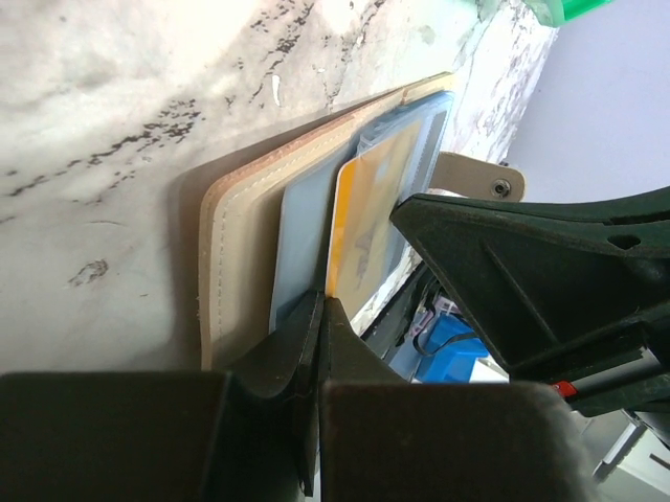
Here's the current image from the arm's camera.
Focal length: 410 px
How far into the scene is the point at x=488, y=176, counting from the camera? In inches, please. roughly 8.5 in
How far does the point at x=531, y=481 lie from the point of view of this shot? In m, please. roughly 0.029 m
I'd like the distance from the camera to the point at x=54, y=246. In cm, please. roughly 5.8 cm
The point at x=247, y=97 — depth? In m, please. roughly 0.080 m
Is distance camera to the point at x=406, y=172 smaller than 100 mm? nope
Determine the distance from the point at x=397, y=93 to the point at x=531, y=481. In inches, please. roughly 5.3 in
